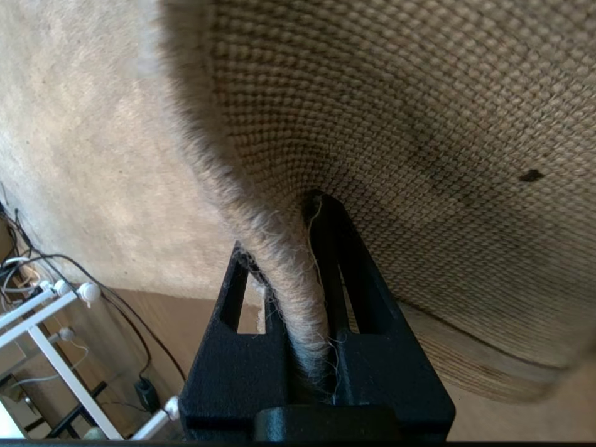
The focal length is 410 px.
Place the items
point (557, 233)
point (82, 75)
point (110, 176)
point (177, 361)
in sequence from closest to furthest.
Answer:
point (557, 233), point (82, 75), point (110, 176), point (177, 361)

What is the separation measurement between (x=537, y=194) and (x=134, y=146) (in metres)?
0.431

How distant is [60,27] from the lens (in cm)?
45.3

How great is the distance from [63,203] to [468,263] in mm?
795

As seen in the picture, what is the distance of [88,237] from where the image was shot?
2.594 ft

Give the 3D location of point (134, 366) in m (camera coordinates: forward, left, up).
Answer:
(1.176, 0.493, -0.432)

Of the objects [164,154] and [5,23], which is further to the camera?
[5,23]

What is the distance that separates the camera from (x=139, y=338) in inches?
38.98

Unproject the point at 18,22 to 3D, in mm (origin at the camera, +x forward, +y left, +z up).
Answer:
(510, 372, 269)

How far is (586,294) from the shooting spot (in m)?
0.232

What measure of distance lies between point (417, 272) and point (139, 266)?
0.572 meters

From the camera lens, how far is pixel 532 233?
217mm

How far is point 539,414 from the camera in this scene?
0.312 metres

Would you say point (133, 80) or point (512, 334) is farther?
point (133, 80)

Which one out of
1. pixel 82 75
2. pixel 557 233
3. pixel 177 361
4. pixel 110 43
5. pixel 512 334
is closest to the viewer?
pixel 557 233

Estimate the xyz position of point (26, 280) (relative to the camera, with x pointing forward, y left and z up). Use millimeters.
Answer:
(1427, 1017, -213)

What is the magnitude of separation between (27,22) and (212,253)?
1.259 feet

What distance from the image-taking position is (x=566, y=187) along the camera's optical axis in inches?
7.81

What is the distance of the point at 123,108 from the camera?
1.499 ft

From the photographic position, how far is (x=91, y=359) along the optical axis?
161.9cm

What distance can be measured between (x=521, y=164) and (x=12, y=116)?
2.727 ft

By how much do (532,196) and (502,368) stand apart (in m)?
0.133

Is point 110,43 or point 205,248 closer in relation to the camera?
point 110,43
